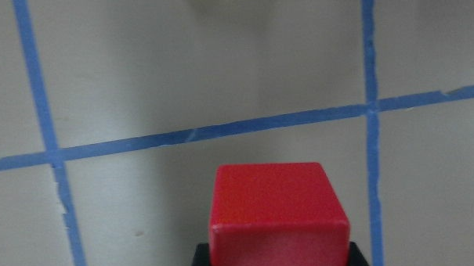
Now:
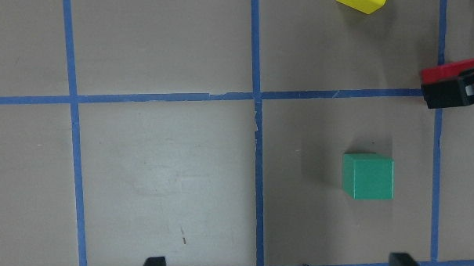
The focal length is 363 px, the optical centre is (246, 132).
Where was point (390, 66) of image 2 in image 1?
[284, 73]
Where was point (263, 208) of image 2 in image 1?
out of view
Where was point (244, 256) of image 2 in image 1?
out of view
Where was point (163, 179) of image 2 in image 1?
out of view
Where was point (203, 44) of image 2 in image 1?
out of view
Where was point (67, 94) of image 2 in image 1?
out of view
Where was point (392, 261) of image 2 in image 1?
on the gripper
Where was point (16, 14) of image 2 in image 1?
out of view
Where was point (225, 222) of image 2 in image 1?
out of view
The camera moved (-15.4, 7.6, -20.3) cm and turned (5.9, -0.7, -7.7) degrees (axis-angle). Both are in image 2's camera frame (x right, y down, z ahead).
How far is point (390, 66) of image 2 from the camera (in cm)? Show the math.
In image 1: (284, 73)
Lens distortion: small
Without the rotation = (284, 73) rotated by (-5.9, 0.7, 7.7) degrees = (293, 117)
Disparity in x = 293 - 390 = -97 px
Pixels from centre = 293 - 246 = 47 px
Depth = (focal length * move right - pixels from centre * move ahead) / disparity = (363 * (-15.4) - 47 * (-20.3)) / (-97) = (-5590.2 - (-954.1)) / (-97) = -4636.1 / (-97) = 47.8 cm
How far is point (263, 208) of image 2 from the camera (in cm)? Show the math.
In image 1: out of view, so can't triangulate
Depth by eye ~ 49.0 cm
